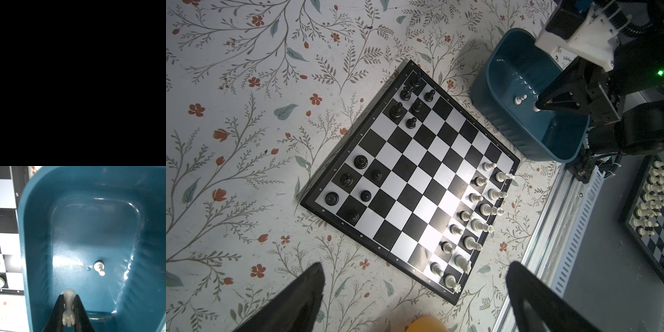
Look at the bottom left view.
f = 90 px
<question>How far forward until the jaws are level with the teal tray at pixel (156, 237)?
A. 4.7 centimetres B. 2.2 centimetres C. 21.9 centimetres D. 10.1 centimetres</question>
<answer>A.</answer>
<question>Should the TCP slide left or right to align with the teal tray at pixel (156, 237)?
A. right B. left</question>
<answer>A.</answer>
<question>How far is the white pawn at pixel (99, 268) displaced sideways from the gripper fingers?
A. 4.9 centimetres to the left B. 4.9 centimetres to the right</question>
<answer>B.</answer>
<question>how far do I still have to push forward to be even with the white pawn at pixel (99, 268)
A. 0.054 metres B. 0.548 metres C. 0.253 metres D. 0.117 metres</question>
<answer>A.</answer>
